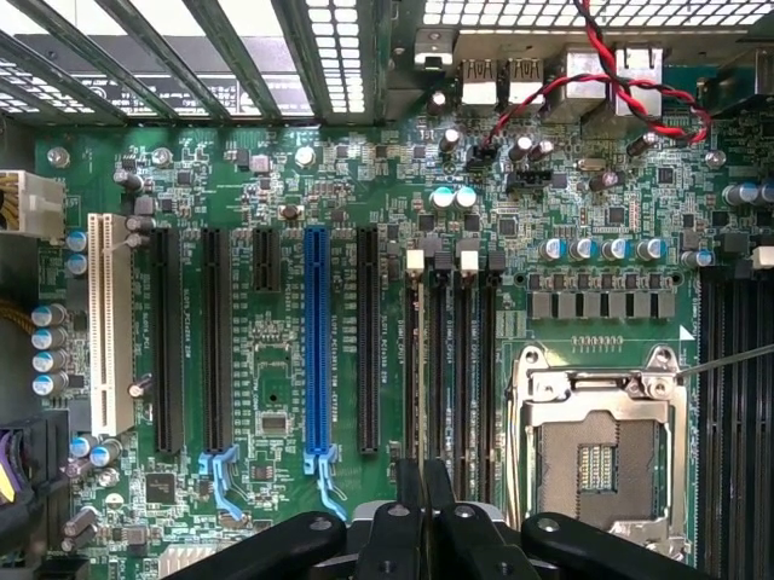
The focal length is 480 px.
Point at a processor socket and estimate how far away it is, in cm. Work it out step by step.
Location: (601, 453)
Edge pixels: (508, 452), (686, 452)
Size in pixels = 686 - 508 = 178 px
True size ~ 7.6 cm
Distance = focal length * true size / size in pixels = 480 * 7.6 / 178 = 20.5 cm
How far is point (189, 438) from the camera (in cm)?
19.7
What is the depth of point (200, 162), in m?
0.195
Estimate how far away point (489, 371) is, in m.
0.197
